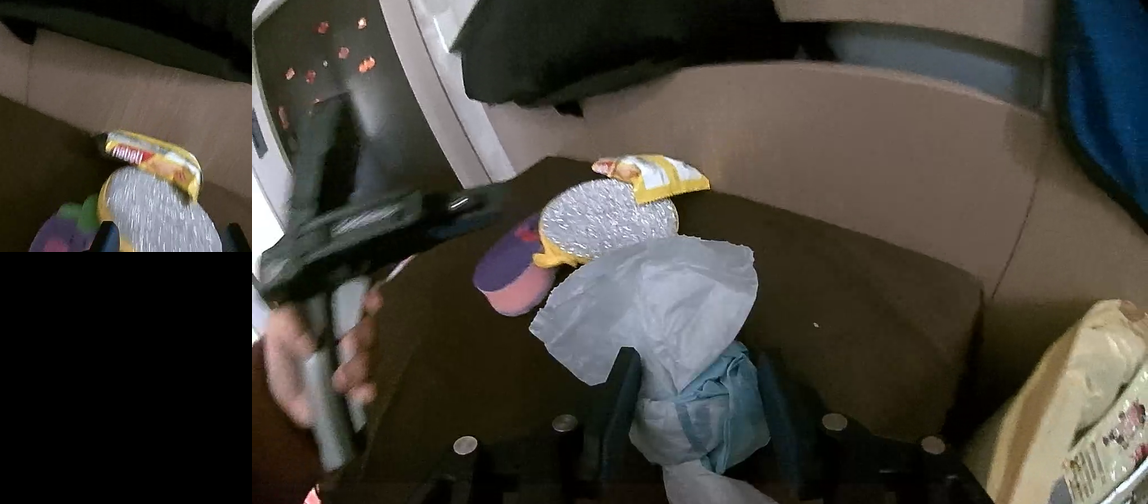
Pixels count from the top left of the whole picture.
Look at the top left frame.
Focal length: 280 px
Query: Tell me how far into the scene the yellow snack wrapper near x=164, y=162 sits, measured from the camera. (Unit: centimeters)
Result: Around 21.1 cm.
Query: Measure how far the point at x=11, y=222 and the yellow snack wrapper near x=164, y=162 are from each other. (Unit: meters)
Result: roughly 0.124 m
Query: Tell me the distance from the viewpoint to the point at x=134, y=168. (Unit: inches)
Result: It's 8.0 in away.
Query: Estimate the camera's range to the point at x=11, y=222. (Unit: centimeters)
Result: Roughly 18.2 cm from the viewpoint.
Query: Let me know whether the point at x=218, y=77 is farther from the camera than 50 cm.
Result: no
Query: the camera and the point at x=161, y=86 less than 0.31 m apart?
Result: yes
